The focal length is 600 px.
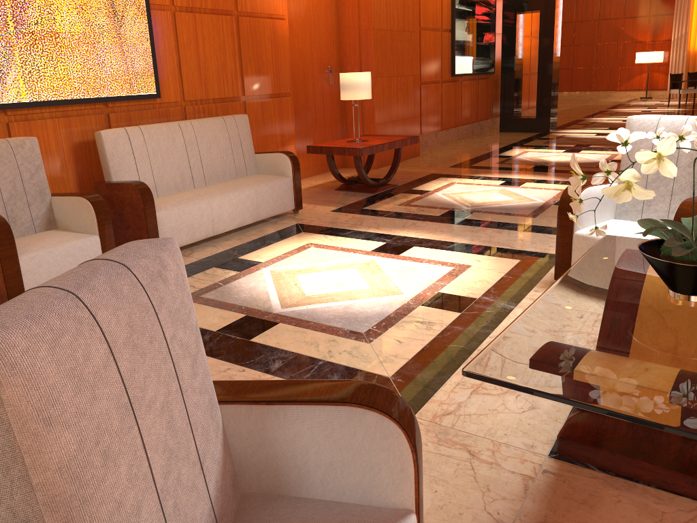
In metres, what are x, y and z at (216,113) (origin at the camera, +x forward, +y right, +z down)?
(5.73, -1.26, -1.18)

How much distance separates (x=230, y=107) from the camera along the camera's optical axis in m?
5.89

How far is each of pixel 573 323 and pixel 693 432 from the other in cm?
59

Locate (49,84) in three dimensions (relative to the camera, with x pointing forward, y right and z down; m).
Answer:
(4.28, -2.12, -1.09)

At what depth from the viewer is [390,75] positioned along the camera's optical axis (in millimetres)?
8153

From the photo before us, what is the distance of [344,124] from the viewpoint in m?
8.20

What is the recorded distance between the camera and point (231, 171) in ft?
17.8

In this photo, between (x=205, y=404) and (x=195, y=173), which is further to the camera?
(x=195, y=173)

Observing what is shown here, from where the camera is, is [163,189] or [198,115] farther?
[198,115]

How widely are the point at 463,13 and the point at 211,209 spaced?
7184 millimetres

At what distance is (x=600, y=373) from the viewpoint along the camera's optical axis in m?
1.57

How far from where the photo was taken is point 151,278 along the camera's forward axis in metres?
1.12

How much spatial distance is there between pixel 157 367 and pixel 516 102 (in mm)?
11724

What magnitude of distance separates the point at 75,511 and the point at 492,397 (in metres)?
1.84

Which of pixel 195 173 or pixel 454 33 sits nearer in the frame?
pixel 195 173

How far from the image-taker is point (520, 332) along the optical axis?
6.00 feet

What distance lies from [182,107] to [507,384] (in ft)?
15.0

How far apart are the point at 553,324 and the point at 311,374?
45.9 inches

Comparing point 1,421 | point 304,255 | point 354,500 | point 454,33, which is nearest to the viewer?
point 1,421

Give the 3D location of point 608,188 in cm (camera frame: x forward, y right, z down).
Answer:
(201, 87, -16)

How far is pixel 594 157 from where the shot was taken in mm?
8315

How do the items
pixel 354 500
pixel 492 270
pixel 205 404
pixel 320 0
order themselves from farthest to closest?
pixel 320 0, pixel 492 270, pixel 354 500, pixel 205 404

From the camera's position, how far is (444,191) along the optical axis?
649cm
